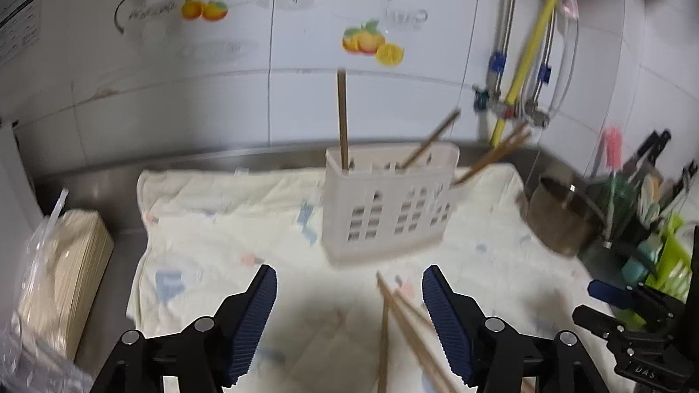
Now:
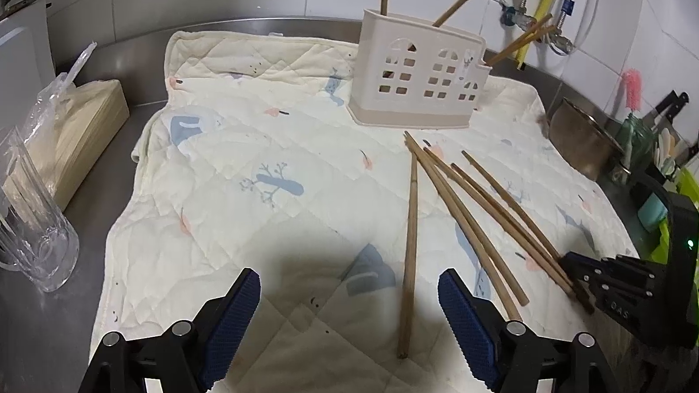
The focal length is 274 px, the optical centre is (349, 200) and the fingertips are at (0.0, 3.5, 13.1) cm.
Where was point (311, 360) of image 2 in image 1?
out of view
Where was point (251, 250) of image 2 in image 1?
out of view
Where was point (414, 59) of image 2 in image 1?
[381, 205]
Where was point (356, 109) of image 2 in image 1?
[328, 251]
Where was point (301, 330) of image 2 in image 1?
out of view
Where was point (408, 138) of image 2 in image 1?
[380, 281]
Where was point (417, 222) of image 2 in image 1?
[387, 370]
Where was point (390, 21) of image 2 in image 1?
[352, 180]
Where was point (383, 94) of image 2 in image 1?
[353, 241]
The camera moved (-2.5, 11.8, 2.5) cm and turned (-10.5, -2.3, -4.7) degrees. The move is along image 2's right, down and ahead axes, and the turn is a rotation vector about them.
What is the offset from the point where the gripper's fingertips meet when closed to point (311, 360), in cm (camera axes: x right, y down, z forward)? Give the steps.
In image 1: out of view, so can't triangulate
Depth ≈ 14.3 cm
Right of the camera ≈ -2.3 cm
Down from the camera ≈ 9.6 cm
From the fingertips = (right, down, depth) - fingertips = (-2.3, 9.6, 14.3) - (0.0, 3.5, 13.1) = (-2.3, 6.1, 1.2) cm
Is that point where the fingertips would close? no
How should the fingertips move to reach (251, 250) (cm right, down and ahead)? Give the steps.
In image 1: out of view, so can't triangulate
Depth ≈ 19.1 cm
Right of the camera ≈ -7.2 cm
Down from the camera ≈ 3.7 cm
From the fingertips = (right, down, depth) - fingertips = (-7.2, 3.7, 19.1) - (0.0, 3.5, 13.1) = (-7.2, 0.2, 6.0) cm
Is that point where the fingertips would close? no
